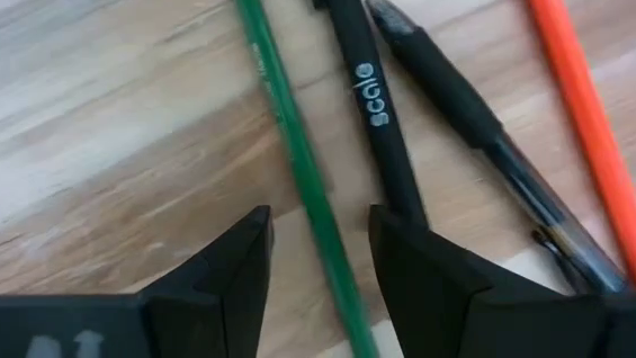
(1) If x increases rightward in the image, is the image x of the green pencil at (308, 181) minus the image x of the orange pencil at (614, 184) positive or negative?
A: positive
B: negative
Solution: B
(2) If I tell a helper to swap the orange pencil at (614, 184) with the green pencil at (308, 181), in which direction would they carry the green pencil at (308, 181) across the image, right or left?
A: right
B: left
Solution: A
